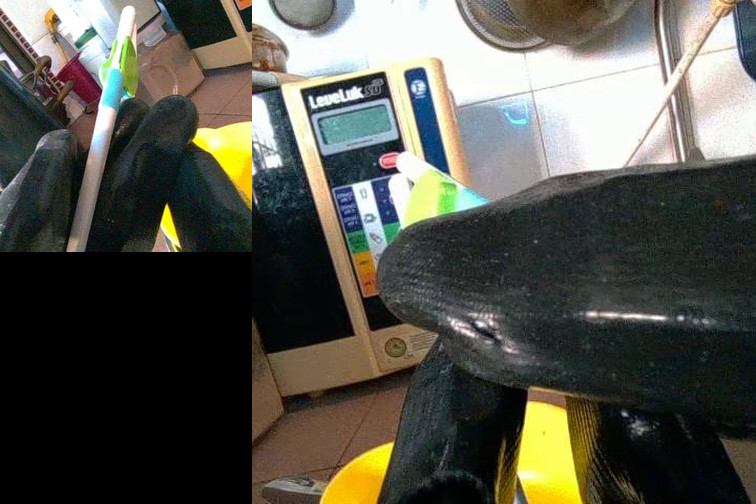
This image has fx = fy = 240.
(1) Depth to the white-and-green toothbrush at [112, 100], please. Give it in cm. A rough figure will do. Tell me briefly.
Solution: It's about 9 cm away.
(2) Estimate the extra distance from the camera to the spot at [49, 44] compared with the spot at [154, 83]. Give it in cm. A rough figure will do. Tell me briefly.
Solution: Roughly 31 cm.
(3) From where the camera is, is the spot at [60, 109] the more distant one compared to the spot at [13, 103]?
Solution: Yep
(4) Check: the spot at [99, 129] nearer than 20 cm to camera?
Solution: Yep
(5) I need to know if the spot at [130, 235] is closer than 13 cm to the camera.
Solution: Yep
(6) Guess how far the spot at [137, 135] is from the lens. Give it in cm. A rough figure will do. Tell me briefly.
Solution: It's about 8 cm away.
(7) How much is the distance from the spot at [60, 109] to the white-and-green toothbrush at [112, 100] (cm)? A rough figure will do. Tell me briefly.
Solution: 47 cm or so.
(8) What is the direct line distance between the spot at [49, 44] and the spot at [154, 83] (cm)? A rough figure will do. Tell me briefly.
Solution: Around 46 cm.
